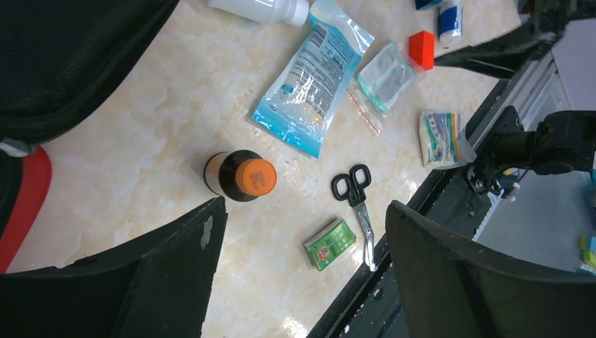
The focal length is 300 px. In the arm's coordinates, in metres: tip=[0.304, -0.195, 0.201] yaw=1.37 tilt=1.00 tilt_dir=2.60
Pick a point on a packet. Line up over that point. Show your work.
Packet: at (296, 108)
Going straight down, the gripper lands at: (241, 198)
Error right in the picture: about 0.081 m
Error up in the picture: about 0.096 m
Picture right, in the arm's axes = (cos(yaw), sin(yaw)) = (cos(1.37), sin(1.37)) = (0.199, 0.980)
Picture up, in the arm's axes = (-sin(yaw), cos(yaw)) = (-0.980, 0.199)
Move = error right * picture right + error up * picture up = 0.081 * (0.199, 0.980) + 0.096 * (-0.980, 0.199) = (-0.078, 0.098) m
New position = tip + move = (0.304, -0.195) + (-0.078, 0.098) = (0.226, -0.097) m
Distance to move = sqrt((-0.078)^2 + 0.098^2) = 0.125 m
Lined up already (within 0.02 m)? 0.125 >= 0.02, so no
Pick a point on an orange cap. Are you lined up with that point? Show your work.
Orange cap: at (255, 174)
Going straight down, the gripper lands at: (241, 198)
Error right in the picture: about 0.005 m
Error up in the picture: about 0.019 m
Picture right, in the arm's axes = (cos(yaw), sin(yaw)) = (cos(1.37), sin(1.37)) = (0.199, 0.980)
Picture up, in the arm's axes = (-sin(yaw), cos(yaw)) = (-0.980, 0.199)
Move = error right * picture right + error up * picture up = 0.005 * (0.199, 0.980) + 0.019 * (-0.980, 0.199) = (-0.018, 0.009) m
New position = tip + move = (0.304, -0.195) + (-0.018, 0.009) = (0.286, -0.186) m
Distance to move = sqrt((-0.018)^2 + 0.009^2) = 0.02012 m
Lined up (within 0.02 m)? 0.02012 >= 0.02, so no
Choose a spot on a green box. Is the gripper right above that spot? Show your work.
Green box: at (334, 239)
Going straight down, the gripper lands at: (241, 198)
Error right in the picture: about 0.135 m
Error up in the picture: about -0.055 m
Picture right, in the arm's axes = (cos(yaw), sin(yaw)) = (cos(1.37), sin(1.37)) = (0.199, 0.980)
Picture up, in the arm's axes = (-sin(yaw), cos(yaw)) = (-0.980, 0.199)
Move = error right * picture right + error up * picture up = 0.135 * (0.199, 0.980) + (-0.055) * (-0.980, 0.199) = (0.081, 0.121) m
New position = tip + move = (0.304, -0.195) + (0.081, 0.121) = (0.385, -0.074) m
Distance to move = sqrt(0.081^2 + 0.121^2) = 0.146 m
Lined up (within 0.02 m)? 0.146 >= 0.02, so no
